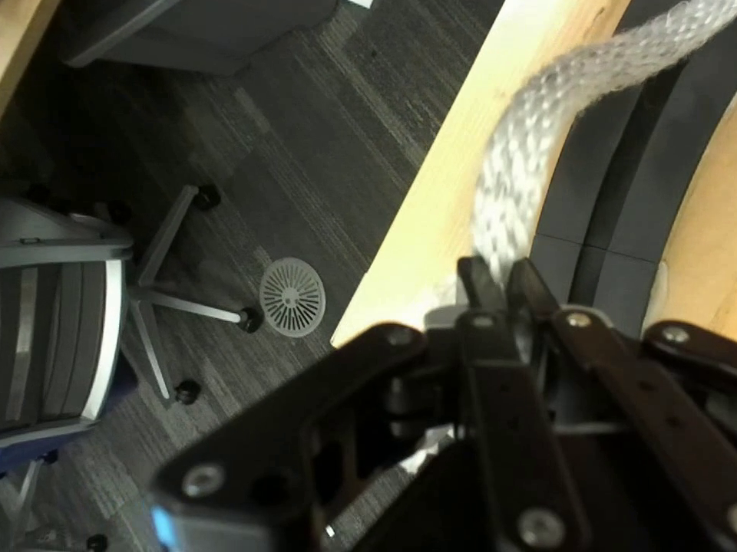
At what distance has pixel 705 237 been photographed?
274 mm

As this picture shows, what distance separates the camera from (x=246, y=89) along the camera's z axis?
1.629 m

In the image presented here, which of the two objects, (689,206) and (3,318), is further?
(3,318)

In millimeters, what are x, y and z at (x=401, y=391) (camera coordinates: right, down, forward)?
(7, 24, 117)

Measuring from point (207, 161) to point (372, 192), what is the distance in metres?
0.584

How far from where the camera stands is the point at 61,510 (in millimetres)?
2284

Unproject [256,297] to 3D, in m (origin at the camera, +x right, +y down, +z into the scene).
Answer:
(-0.330, 0.065, 1.698)

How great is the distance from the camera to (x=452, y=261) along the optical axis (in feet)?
1.325

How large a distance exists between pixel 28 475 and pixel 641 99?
2.594 m

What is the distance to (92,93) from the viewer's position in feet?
6.316

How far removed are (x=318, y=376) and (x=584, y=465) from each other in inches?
2.00

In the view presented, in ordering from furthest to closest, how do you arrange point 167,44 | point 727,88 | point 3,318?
1. point 167,44
2. point 3,318
3. point 727,88

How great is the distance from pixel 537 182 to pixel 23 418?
1467 mm

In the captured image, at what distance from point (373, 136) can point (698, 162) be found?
1.224 m

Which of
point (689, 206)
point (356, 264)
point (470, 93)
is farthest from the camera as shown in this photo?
point (356, 264)

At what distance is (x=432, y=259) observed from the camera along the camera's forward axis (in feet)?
1.349

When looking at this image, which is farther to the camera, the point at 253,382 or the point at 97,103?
the point at 97,103

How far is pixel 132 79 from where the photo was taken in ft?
6.014

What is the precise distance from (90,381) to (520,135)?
1.409 metres

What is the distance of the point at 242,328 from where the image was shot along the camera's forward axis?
169.0 centimetres

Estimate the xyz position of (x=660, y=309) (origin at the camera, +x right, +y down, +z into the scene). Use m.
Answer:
(0.155, 0.018, 0.287)

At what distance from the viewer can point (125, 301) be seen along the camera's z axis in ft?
4.322

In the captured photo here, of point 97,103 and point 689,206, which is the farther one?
point 97,103
